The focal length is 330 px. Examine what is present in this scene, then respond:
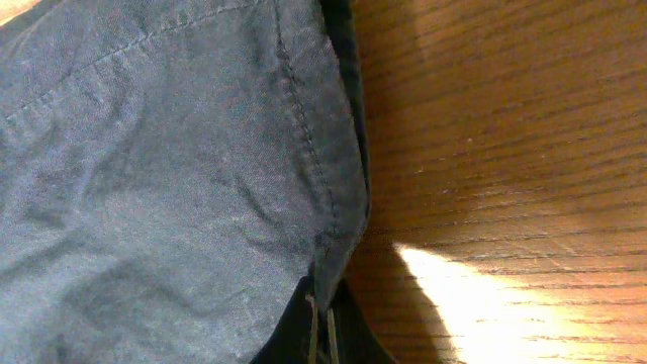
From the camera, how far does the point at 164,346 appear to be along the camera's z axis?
14.4cm

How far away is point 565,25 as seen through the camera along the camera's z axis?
0.07m

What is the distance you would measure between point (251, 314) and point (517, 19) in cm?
12.4

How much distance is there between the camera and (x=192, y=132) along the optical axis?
11.8cm

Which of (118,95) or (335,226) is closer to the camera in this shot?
(335,226)

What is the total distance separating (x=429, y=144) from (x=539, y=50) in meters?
0.03

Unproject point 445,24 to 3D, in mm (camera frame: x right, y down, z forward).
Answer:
(33, -41, 85)

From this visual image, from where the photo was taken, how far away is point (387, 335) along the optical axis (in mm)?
117

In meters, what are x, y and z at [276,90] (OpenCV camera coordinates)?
(-0.014, -0.028, 0.104)

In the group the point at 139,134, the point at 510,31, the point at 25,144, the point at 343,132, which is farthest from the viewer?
the point at 25,144

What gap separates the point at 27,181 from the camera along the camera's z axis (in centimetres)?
15.8

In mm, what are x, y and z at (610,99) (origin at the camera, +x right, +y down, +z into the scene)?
(67, -19, 75)

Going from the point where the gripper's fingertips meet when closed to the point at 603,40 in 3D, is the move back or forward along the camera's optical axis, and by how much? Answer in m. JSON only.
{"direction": "back", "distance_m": 0.021}

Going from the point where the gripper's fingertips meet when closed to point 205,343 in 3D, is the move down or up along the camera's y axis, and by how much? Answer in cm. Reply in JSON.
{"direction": "down", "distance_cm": 3.2}

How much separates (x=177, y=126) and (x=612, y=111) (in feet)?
0.42

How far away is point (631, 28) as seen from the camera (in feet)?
0.23

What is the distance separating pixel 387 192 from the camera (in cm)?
10.3

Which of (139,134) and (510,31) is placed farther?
(139,134)

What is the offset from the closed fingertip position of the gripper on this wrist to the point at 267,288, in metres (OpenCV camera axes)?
(-0.019, 0.004, 0.023)

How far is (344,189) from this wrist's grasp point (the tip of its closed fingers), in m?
0.03

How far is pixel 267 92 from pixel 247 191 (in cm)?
3.4

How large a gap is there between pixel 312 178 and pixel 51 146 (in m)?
0.13

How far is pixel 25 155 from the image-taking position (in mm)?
155

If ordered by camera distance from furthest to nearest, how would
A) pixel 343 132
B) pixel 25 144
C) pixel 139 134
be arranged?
pixel 25 144 → pixel 139 134 → pixel 343 132

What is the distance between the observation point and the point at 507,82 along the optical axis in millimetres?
83

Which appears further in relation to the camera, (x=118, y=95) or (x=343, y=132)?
(x=118, y=95)

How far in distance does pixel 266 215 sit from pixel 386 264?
0.144ft
